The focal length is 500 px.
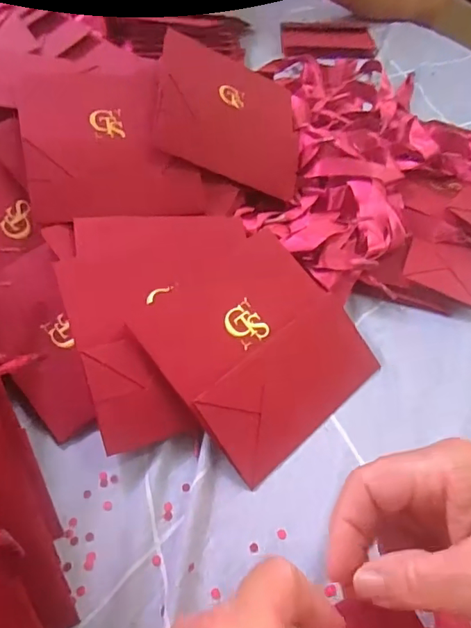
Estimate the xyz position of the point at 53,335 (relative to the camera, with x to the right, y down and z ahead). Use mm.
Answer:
(-135, 16, 369)

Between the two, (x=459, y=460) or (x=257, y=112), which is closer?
(x=459, y=460)

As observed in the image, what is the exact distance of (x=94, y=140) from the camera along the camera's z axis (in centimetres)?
42.0

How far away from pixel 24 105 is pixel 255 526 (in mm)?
376

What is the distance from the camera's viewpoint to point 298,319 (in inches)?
14.61

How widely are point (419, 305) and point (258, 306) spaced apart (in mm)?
148

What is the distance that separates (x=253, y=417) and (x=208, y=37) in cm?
56.4

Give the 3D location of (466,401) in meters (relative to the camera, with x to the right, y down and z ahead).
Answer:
(0.171, 0.064, 0.368)

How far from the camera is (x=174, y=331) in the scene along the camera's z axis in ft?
1.131

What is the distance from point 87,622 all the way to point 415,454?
0.200 m

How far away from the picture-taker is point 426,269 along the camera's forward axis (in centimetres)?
43.0

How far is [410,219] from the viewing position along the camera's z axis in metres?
0.463

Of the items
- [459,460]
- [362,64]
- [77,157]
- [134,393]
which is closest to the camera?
[459,460]

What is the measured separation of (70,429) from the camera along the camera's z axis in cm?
34.3

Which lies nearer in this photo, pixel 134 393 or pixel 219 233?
pixel 134 393

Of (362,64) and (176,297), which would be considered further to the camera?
(362,64)

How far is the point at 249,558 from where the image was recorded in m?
0.294

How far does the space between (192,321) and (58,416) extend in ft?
0.371

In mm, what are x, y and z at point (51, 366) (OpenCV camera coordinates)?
(-131, 37, 355)

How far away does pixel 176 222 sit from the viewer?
417 millimetres

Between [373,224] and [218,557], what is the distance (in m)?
0.289

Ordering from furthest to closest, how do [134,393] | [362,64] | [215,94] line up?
1. [362,64]
2. [215,94]
3. [134,393]

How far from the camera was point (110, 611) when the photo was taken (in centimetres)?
27.3
